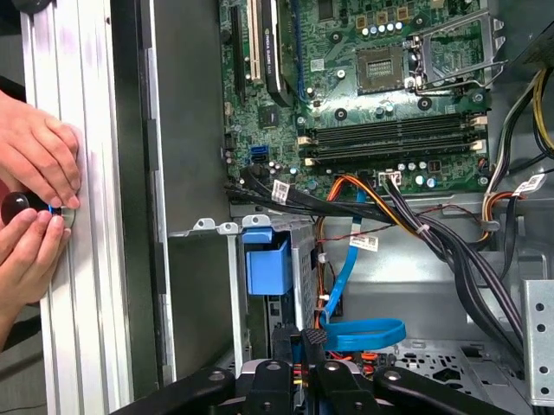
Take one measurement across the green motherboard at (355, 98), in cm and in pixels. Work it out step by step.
Real span: about 24.9 cm
Opposite edges: (224, 98), (488, 98)
Apparent span = 488 - 224 = 264 px
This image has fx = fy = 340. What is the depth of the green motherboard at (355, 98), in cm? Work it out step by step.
Depth = focal length * real span / apparent span = 340 * 24.9 / 264 = 32.1 cm
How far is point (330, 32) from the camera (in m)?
0.33
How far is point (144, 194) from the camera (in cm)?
20.7
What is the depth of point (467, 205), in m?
0.31
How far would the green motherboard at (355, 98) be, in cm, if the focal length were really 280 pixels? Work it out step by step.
Depth = focal length * real span / apparent span = 280 * 24.9 / 264 = 26.4 cm
